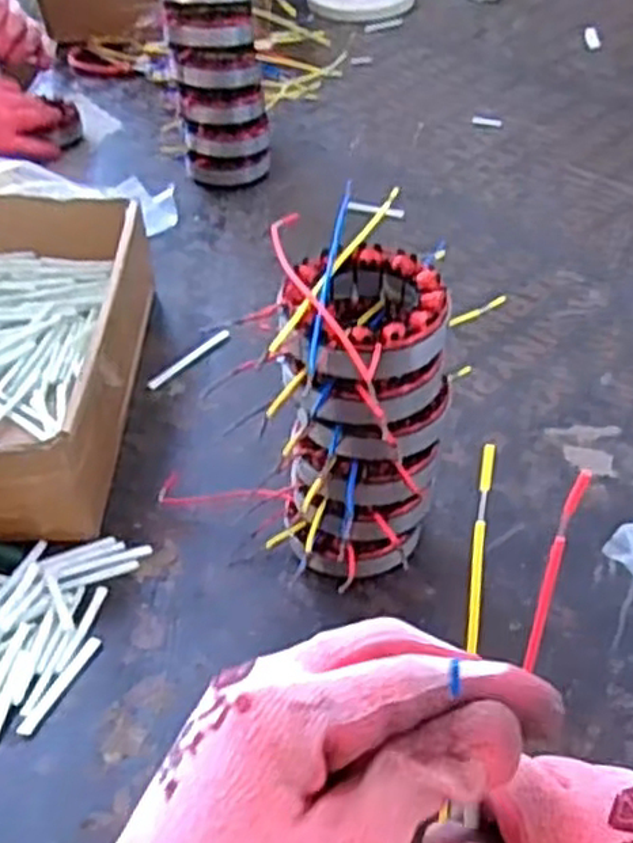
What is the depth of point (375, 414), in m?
0.47
